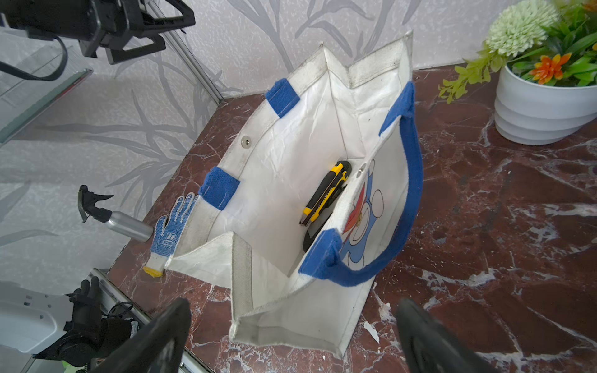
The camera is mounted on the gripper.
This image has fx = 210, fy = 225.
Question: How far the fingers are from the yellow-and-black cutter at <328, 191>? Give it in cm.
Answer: approx 32.7 cm

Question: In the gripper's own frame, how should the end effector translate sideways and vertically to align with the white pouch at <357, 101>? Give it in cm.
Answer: 8.4 cm right, then 6.0 cm up

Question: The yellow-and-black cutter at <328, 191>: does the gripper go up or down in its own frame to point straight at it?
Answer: down

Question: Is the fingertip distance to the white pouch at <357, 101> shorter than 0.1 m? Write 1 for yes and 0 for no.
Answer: 0

